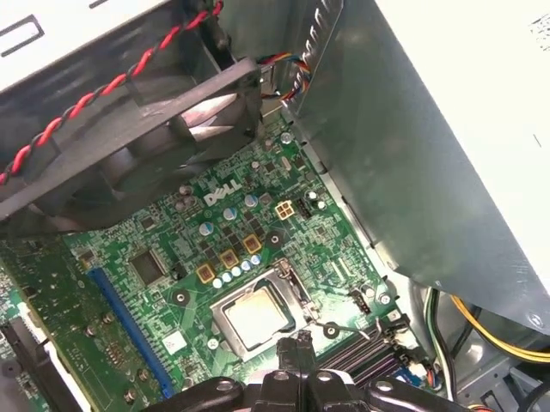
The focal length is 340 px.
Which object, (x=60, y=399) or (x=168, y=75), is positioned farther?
(x=60, y=399)

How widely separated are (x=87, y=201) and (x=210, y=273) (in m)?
0.099

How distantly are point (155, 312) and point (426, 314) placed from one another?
18.7 cm

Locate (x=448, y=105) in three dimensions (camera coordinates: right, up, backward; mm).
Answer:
(51, 31, -98)

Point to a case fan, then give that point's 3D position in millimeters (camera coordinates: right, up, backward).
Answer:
(130, 129), at (-38, 22, -90)

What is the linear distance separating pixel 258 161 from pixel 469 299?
150 mm

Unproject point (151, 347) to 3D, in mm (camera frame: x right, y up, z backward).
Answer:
(-83, -93, -230)

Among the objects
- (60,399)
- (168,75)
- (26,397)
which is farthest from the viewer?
(26,397)

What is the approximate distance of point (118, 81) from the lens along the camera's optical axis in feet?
0.277

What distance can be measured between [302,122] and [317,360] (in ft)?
0.542

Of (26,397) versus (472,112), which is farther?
(26,397)

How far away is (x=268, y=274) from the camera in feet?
0.746

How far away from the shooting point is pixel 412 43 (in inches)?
3.84

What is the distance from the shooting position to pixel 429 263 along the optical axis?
0.559ft

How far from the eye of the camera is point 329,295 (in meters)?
0.239

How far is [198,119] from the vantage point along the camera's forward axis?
138mm

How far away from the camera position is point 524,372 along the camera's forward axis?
24.0cm

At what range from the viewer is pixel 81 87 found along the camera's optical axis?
0.086m
